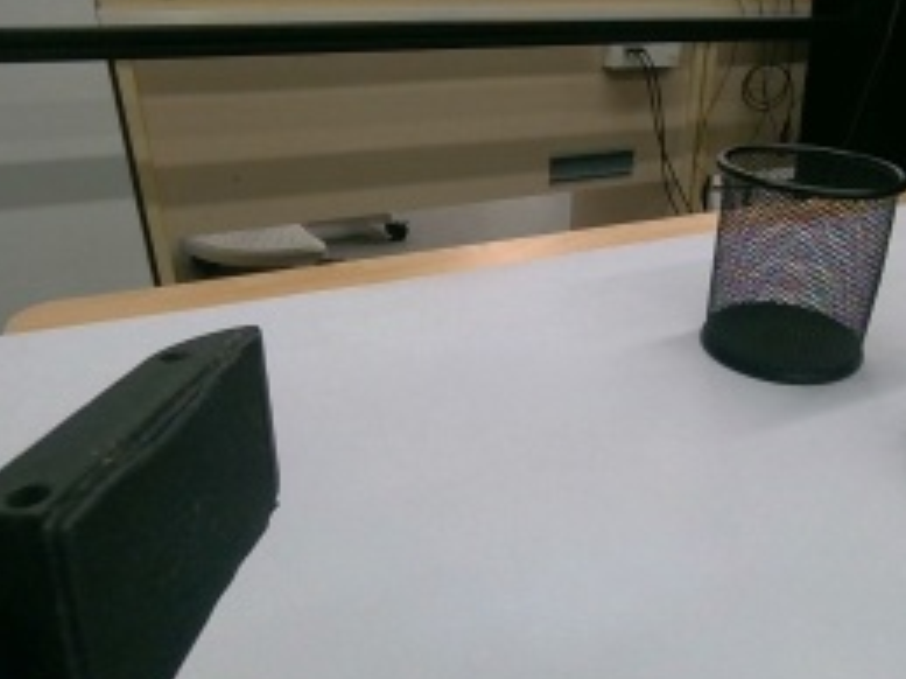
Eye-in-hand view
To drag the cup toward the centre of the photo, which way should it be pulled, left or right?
left
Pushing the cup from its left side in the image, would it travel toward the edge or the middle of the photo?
the edge
